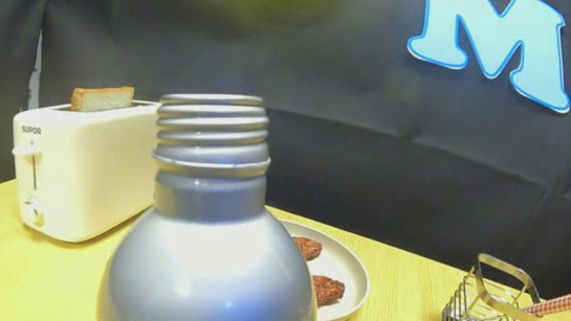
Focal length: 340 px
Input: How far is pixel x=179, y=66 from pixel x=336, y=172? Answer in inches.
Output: 16 in
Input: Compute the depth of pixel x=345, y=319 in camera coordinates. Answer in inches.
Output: Roughly 11 in from the viewpoint.
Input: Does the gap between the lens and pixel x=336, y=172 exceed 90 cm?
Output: no
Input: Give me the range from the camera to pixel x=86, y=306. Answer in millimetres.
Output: Looks like 245 mm.
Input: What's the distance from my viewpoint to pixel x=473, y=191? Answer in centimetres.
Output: Maybe 56 cm.
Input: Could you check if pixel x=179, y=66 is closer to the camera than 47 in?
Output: yes
